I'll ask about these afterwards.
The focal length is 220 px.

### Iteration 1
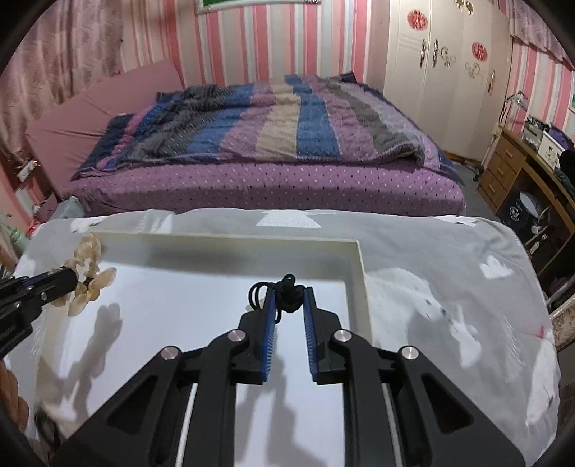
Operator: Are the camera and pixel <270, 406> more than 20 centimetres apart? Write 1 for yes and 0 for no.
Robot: 0
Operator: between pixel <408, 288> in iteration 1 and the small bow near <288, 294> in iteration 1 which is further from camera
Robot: pixel <408, 288> in iteration 1
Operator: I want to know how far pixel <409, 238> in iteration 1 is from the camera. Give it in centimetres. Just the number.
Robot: 23.1

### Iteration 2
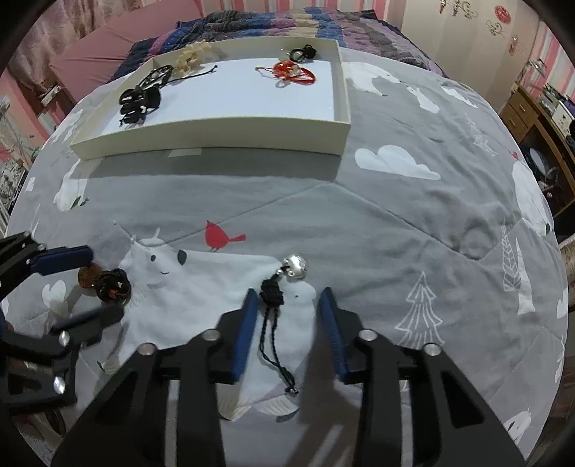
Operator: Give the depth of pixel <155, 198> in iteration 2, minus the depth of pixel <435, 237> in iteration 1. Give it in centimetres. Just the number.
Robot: -7.7
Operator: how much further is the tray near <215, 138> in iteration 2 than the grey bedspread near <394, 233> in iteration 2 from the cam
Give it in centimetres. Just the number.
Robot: 2.1
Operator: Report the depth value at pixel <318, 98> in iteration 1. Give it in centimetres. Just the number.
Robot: 124.9
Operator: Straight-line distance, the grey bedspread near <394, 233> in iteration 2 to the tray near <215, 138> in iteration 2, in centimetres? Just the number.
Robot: 15.5
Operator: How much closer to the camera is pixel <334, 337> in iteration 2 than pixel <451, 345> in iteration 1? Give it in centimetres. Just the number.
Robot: 6.4
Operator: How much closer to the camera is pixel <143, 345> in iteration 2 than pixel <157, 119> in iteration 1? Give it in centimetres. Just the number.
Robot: 104.5
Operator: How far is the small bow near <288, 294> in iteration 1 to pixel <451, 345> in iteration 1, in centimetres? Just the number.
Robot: 17.0
